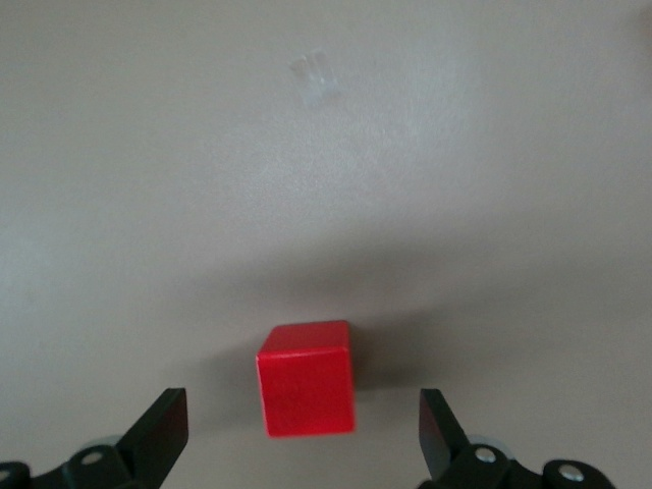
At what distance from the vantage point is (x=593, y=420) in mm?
253

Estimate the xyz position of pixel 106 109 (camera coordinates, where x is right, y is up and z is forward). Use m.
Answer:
(-0.140, 0.088, 0.246)

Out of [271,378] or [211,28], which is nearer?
[271,378]

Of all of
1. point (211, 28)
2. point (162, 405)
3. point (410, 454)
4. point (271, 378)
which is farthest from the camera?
point (410, 454)

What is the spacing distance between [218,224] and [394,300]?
122mm

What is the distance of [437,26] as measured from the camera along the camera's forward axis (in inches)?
9.11

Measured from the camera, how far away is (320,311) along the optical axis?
9.99 inches

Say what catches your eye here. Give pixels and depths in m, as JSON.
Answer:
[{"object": "brown table", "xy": [326, 154], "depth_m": 0.243}]

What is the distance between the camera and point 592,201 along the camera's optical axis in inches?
9.37

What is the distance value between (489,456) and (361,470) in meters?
0.189

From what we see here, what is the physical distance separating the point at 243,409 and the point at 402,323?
0.121 metres

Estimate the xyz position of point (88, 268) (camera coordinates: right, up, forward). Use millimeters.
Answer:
(-159, -13, 258)

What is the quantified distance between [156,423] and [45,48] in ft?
0.814

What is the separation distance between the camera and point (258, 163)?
0.245m

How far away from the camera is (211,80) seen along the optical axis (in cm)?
24.1

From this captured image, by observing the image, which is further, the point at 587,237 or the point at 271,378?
the point at 587,237

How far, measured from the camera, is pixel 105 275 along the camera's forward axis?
0.845 ft

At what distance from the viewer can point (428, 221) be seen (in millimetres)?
244
